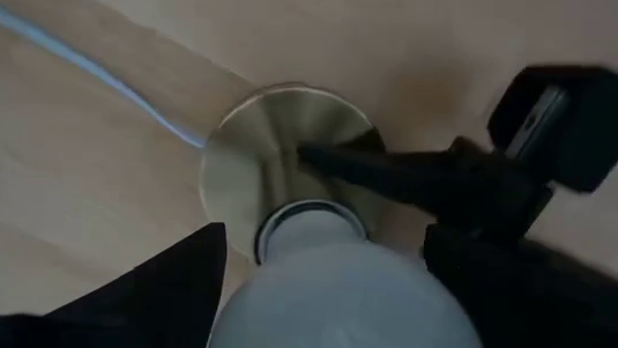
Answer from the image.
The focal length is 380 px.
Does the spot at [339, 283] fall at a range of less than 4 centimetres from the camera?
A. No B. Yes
A.
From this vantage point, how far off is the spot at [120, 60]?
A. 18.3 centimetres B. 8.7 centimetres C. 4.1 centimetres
A.
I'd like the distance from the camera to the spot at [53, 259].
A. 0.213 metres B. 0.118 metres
A.
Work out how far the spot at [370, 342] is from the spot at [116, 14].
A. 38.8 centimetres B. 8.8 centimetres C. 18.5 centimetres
C.
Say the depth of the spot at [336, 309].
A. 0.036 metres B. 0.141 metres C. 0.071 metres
C.
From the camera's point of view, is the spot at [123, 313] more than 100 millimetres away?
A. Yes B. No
B.
